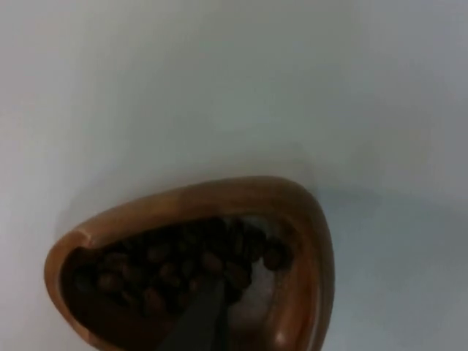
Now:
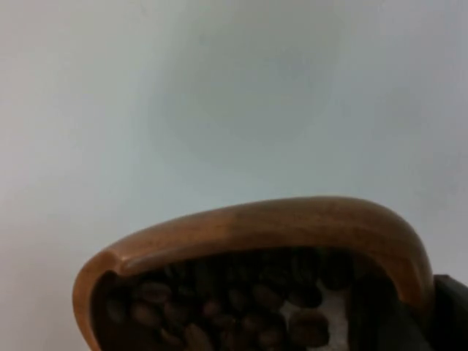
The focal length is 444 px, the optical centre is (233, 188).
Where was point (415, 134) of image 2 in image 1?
out of view
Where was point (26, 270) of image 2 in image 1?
out of view
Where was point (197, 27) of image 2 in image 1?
out of view
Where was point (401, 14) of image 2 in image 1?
out of view
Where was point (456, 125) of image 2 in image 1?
out of view
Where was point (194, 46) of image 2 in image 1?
out of view
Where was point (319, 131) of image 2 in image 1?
out of view
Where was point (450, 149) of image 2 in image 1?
out of view
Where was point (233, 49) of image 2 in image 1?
out of view
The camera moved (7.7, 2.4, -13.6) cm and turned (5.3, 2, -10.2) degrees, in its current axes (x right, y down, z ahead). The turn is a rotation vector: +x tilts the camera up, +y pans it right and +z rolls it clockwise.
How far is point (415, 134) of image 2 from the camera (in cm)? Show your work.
Match in image 1: out of view, so can't triangulate
Estimated depth ≈ 28.9 cm
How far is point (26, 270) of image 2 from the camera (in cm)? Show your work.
Match in image 1: out of view, so can't triangulate
Estimated depth ≈ 30.2 cm
